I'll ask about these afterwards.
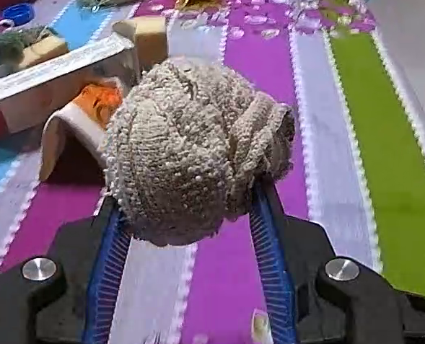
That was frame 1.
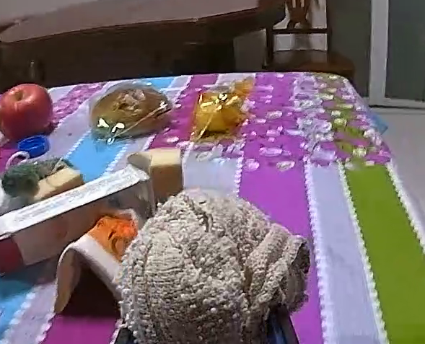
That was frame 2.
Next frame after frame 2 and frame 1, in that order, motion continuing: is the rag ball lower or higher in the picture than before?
Higher
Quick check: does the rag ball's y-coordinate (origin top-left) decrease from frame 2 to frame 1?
Yes
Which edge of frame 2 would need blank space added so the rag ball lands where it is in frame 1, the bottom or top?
Bottom
